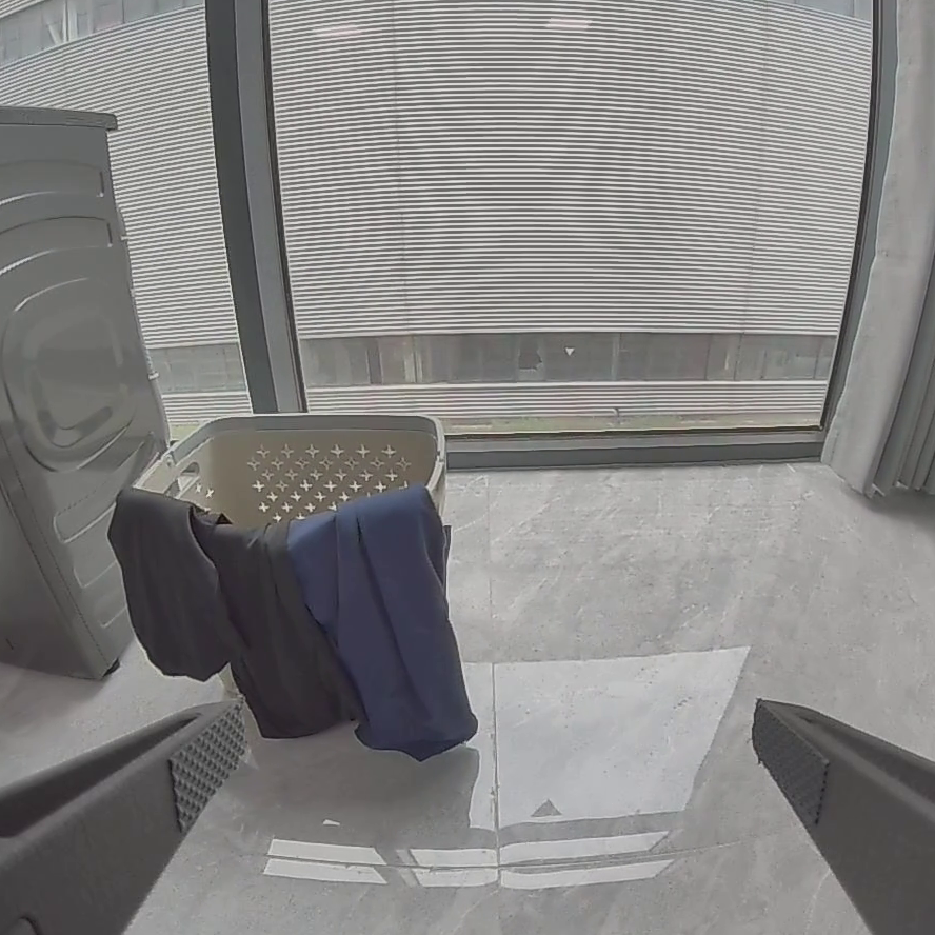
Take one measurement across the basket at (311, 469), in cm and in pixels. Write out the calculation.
True size ≈ 41.8 cm
Edge pixels: (144, 472), (444, 467)
Apparent size = √((444 - 144)² + (472 - 467)²) = 300 px
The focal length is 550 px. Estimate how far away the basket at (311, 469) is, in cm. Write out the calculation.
Depth = focal length · true size / apparent size = 550 · 41.8 / 300 = 76.6 cm
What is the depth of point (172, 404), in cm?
134.4
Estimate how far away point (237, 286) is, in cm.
107.8
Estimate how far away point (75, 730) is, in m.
0.633
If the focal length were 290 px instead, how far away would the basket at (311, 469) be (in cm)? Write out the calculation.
Depth = focal length · true size / apparent size = 290 · 41.8 / 300 = 40.4 cm
